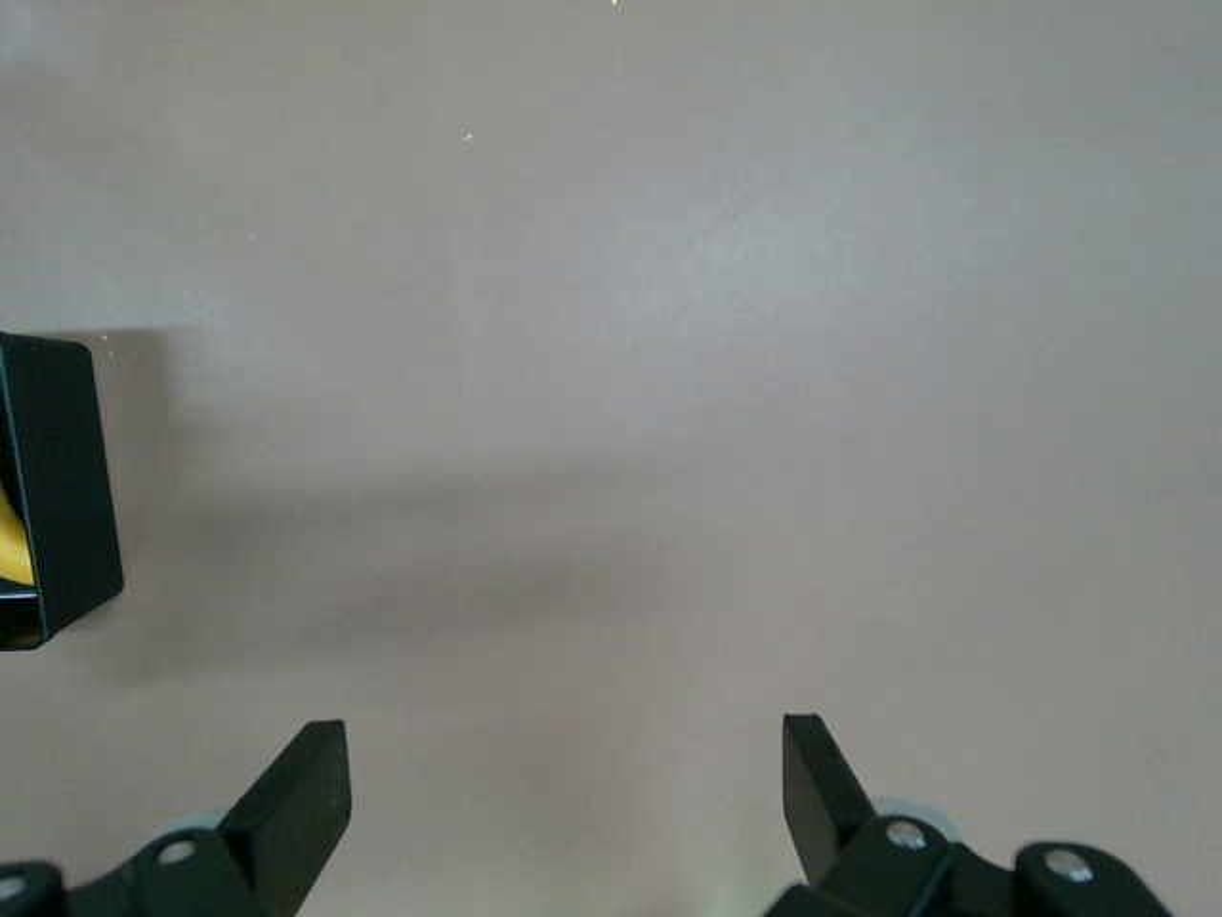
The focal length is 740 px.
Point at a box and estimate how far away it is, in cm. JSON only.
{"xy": [60, 490], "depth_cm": 56.9}
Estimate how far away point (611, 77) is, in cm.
57.9
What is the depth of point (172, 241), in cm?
60.7
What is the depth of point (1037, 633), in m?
0.637
